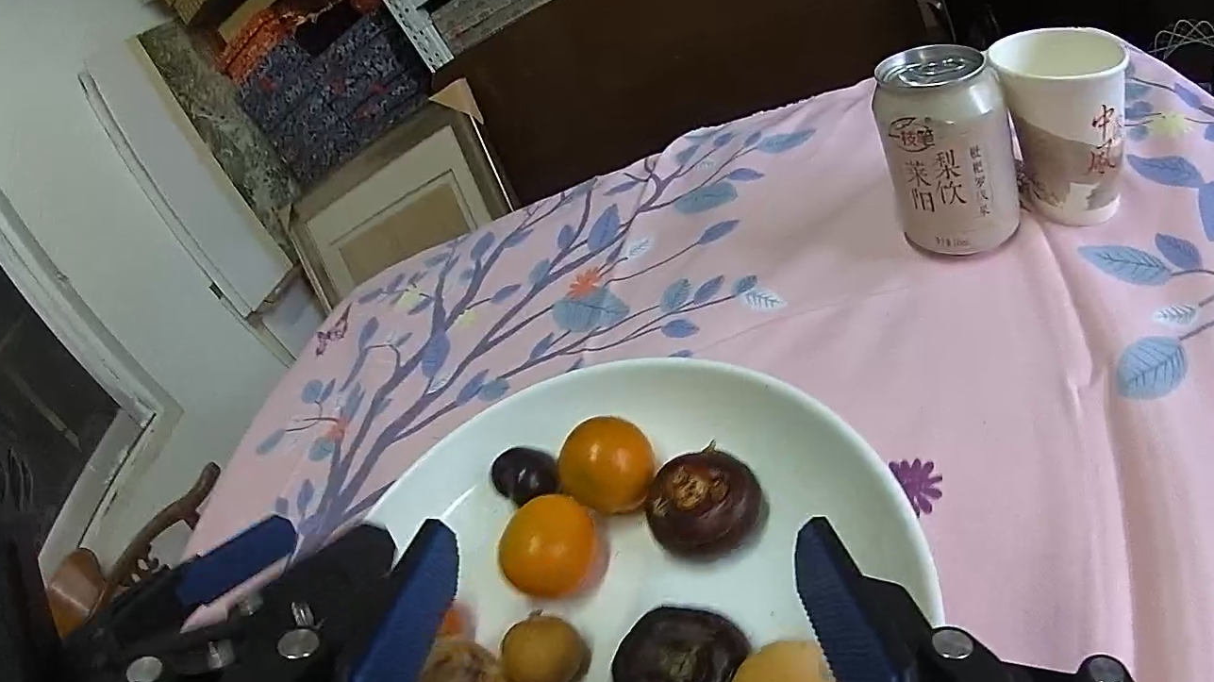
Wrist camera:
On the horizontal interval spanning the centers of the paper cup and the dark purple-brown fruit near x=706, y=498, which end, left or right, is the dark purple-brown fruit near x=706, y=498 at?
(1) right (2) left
2
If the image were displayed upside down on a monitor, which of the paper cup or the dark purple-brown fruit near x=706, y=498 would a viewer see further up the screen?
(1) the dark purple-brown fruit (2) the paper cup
1
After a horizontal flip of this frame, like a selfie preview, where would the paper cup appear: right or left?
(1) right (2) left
2
